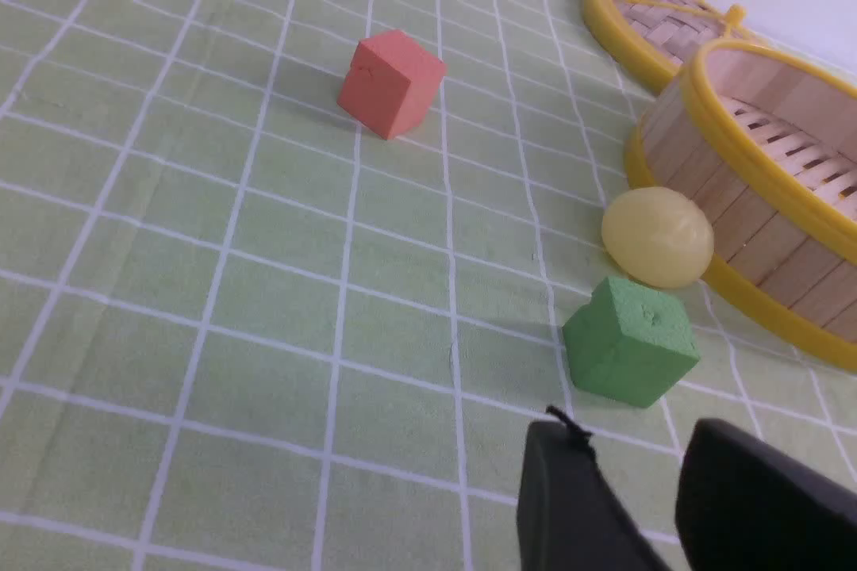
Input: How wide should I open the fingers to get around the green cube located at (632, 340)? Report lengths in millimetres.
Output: Roughly 51mm.
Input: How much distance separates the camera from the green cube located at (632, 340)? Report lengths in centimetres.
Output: Roughly 26.3cm.
